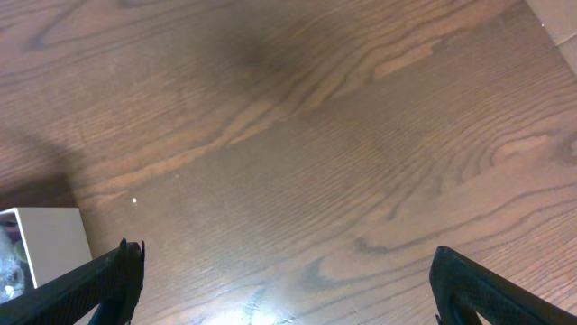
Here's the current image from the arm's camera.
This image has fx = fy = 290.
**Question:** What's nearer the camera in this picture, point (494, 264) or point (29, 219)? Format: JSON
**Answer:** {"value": "point (29, 219)"}

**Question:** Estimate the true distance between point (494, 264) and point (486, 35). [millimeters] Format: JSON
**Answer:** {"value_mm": 329}

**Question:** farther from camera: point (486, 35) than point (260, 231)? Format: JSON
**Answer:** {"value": true}

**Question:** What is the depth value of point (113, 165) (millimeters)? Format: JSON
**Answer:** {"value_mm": 379}

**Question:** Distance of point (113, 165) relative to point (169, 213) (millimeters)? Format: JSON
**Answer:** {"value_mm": 98}

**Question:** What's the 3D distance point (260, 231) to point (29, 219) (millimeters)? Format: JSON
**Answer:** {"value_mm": 237}

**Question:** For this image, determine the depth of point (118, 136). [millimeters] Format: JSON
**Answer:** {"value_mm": 385}

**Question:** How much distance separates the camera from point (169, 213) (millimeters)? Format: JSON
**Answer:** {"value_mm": 372}

